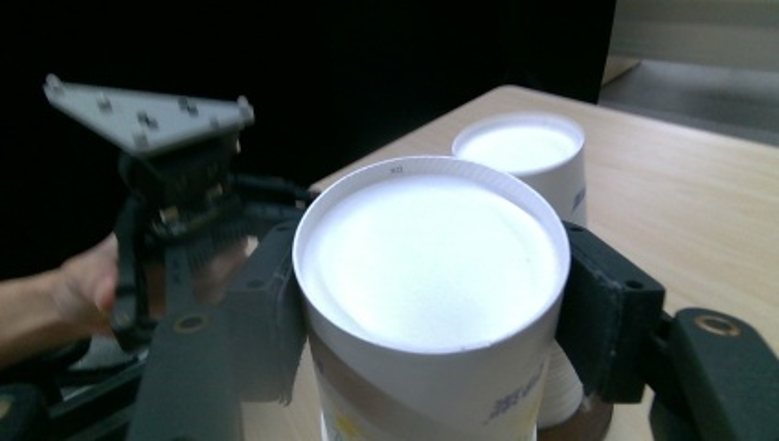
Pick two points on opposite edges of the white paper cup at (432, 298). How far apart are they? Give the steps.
True span ≈ 4.6 cm
Endpoints: (305, 298), (561, 298)
Apparent span = 561 - 305 = 256 px
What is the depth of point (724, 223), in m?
0.34
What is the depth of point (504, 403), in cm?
7.4
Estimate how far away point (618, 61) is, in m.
2.00
